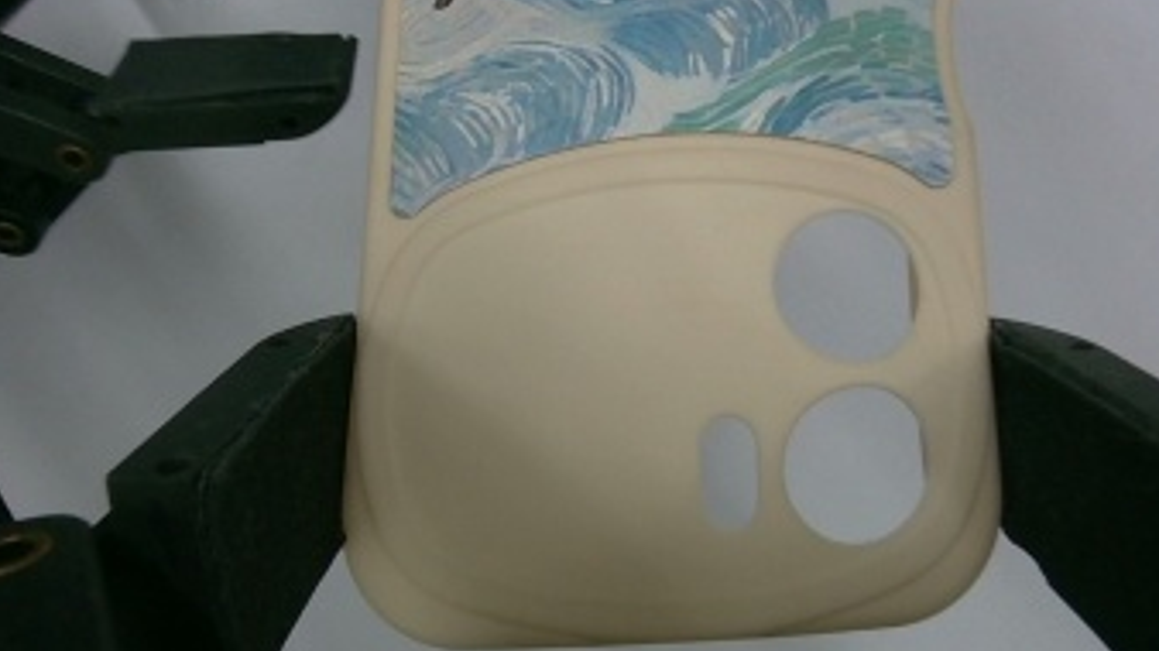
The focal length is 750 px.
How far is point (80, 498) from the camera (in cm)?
23.4
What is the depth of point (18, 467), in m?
0.236
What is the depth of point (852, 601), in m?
0.082
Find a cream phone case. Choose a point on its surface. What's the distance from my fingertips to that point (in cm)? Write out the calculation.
Where the fingertips would meet: pixel (657, 351), depth ≈ 11.2 cm
Cream phone case: pixel (666, 94), depth ≈ 8.3 cm
Forward = object depth - fingertip depth = 8.3 - 11.2 = -2.9 cm
Right of the fingertips ≈ -0.1 cm
Down from the fingertips ≈ -3.0 cm
Straight-line distance = sqrt(forward^2 + right^2 + down^2) = sqrt((-2.9)^2 + (-0.1)^2 + (-3.0)^2) = 4.2 cm
